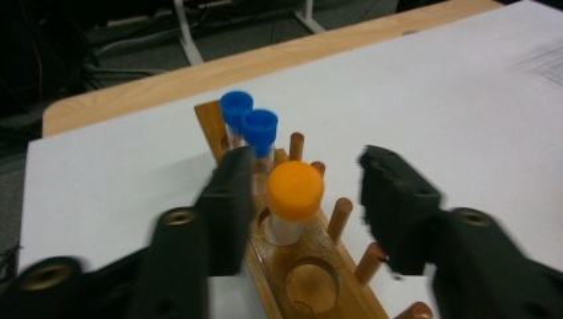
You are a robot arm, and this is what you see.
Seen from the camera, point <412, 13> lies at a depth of 53.6 centimetres.
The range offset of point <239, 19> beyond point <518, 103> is 152.0 centimetres.
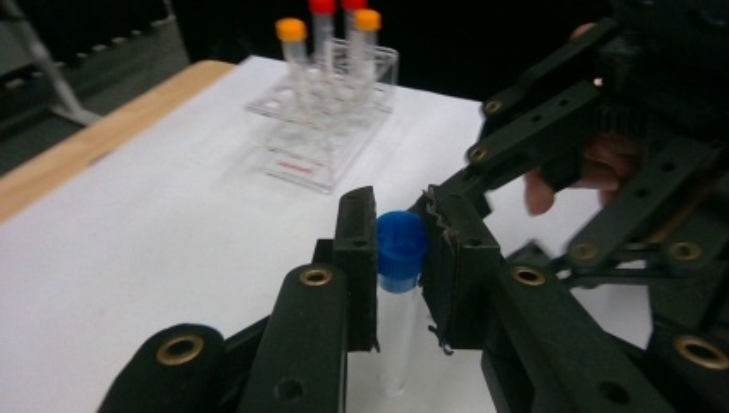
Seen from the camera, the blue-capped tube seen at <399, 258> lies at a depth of 9.1 centimetres.
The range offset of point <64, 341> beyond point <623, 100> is 11.6 centimetres.
